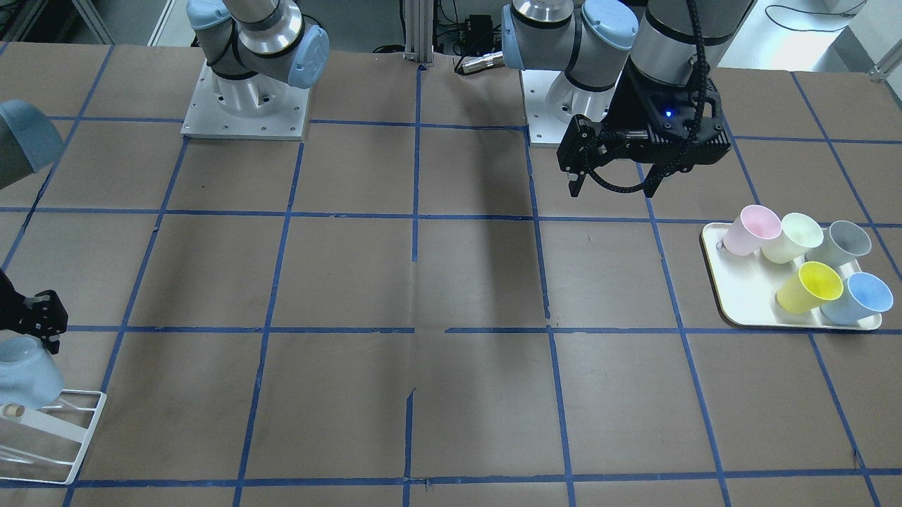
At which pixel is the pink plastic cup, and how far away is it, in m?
(754, 224), 0.942 m
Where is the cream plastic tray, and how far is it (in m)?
(745, 286), 0.924 m
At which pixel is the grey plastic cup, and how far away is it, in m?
(843, 241), 0.918 m
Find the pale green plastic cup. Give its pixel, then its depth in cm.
(800, 233), 93.1 cm
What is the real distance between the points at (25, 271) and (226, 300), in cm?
36.2
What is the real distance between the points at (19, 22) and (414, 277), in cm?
258.7
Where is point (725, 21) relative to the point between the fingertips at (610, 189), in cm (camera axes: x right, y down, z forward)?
2.4, -10.4, -20.8
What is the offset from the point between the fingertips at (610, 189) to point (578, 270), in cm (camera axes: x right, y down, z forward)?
4.8, 10.8, 33.6
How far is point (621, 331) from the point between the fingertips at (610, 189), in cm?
36.2
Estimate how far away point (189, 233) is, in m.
0.93
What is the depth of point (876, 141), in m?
1.14
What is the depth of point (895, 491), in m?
0.76
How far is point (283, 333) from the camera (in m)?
0.84
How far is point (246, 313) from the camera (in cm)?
85.6
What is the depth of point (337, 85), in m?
1.15
